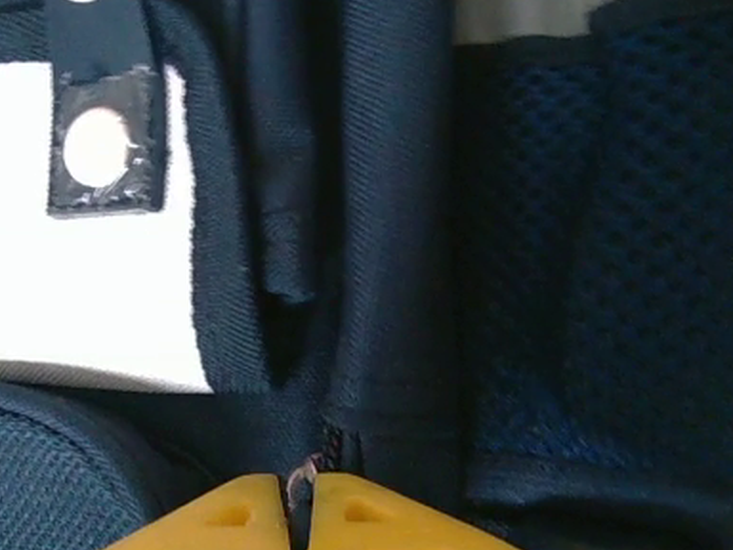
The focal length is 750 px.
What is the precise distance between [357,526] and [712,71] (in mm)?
81

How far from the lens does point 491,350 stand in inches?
4.92

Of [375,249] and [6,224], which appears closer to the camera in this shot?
[375,249]

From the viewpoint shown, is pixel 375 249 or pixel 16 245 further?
pixel 16 245

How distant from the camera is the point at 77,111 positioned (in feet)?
0.447

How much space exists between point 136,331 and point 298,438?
0.034m

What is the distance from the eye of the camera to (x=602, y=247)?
0.378 feet

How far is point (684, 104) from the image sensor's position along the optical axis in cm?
11.1

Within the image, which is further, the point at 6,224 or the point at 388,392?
the point at 6,224

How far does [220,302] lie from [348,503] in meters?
0.052

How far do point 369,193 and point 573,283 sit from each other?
34 millimetres

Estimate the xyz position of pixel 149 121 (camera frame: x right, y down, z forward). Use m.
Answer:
(-0.039, -0.028, 0.131)

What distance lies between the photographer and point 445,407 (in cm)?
12.0

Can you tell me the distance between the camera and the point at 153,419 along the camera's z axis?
0.135 metres

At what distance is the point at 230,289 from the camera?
4.95 inches

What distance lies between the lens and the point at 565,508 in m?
0.117

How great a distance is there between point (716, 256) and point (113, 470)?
0.329 feet

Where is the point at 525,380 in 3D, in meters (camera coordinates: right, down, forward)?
(0.025, 0.017, 0.122)

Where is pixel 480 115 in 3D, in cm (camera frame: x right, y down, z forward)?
(1.9, -2.7, 13.0)

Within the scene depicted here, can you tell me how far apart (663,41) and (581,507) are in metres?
0.070

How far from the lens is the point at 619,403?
0.115 meters
